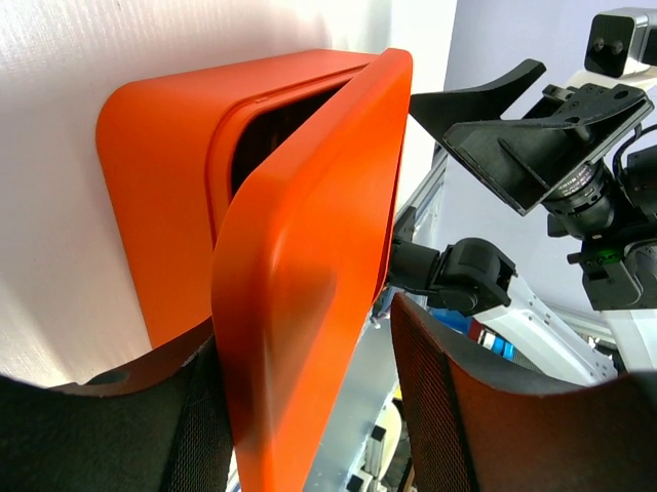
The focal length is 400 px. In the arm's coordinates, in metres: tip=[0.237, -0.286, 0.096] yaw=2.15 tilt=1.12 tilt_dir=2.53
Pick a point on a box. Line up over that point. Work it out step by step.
Box: at (155, 205)
Where the gripper would land: (320, 297)
Error right in the picture ≈ -0.019 m
Error up in the picture ≈ 0.034 m
Picture right, in the arm's axes = (cos(yaw), sin(yaw)) = (cos(2.15), sin(2.15)) = (-0.547, 0.837)
Picture up, in the arm's axes = (-sin(yaw), cos(yaw)) = (-0.837, -0.547)
Move = error right · picture right + error up · picture up = -0.019 · (-0.547, 0.837) + 0.034 · (-0.837, -0.547) = (-0.018, -0.035) m
Goal = tip + move = (0.237, -0.286) + (-0.018, -0.035) = (0.219, -0.321) m
Distance to move = √((-0.018)² + (-0.035)²) = 0.039 m
Lined up before moving (within 0.02 m)? 0.039 ≥ 0.02, so no
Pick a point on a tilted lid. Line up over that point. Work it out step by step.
Tilted lid: at (309, 257)
Where the gripper would land: (320, 297)
Error right in the picture ≈ -0.028 m
Error up in the picture ≈ 0.036 m
Picture right, in the arm's axes = (cos(yaw), sin(yaw)) = (cos(2.15), sin(2.15)) = (-0.547, 0.837)
Picture up, in the arm's axes = (-sin(yaw), cos(yaw)) = (-0.837, -0.547)
Move = error right · picture right + error up · picture up = -0.028 · (-0.547, 0.837) + 0.036 · (-0.837, -0.547) = (-0.015, -0.043) m
Goal = tip + move = (0.237, -0.286) + (-0.015, -0.043) = (0.222, -0.329) m
Distance to move = √((-0.015)² + (-0.043)²) = 0.046 m
Lined up before moving (within 0.02 m)? 0.046 ≥ 0.02, so no
